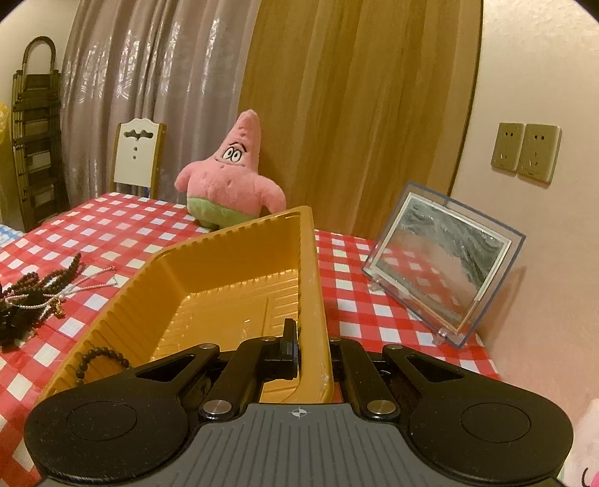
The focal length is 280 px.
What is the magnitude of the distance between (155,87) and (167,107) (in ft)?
0.545

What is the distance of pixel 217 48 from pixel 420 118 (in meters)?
1.244

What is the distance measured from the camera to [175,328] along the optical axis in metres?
0.258

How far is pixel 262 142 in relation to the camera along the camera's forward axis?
55.9 centimetres

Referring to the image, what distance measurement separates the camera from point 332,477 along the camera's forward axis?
1.40 inches

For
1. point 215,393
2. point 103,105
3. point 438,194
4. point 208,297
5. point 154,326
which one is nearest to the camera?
point 215,393

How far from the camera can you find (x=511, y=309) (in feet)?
0.987

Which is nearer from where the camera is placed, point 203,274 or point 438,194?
point 203,274

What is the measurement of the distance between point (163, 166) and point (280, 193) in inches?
49.09

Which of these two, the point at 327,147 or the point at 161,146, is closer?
the point at 327,147

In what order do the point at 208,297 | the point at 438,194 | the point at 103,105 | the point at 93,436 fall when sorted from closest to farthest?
1. the point at 93,436
2. the point at 208,297
3. the point at 438,194
4. the point at 103,105

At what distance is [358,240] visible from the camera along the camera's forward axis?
609mm

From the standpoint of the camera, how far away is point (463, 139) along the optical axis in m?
0.504

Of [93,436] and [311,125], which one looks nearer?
[93,436]

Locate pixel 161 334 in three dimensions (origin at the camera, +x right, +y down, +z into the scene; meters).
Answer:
(-0.138, 0.076, 0.249)

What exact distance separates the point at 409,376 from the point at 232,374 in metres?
0.048

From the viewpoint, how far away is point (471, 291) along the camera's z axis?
1.021 feet

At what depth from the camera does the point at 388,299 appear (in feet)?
1.366

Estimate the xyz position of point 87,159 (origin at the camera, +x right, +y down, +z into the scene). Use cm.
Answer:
(-148.7, -69.4, 145.1)

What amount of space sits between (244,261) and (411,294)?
9.67 inches

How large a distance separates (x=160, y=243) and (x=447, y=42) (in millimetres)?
728

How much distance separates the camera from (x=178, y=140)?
54.50 inches

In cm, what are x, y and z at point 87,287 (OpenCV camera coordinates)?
(-28.8, 3.9, 29.9)
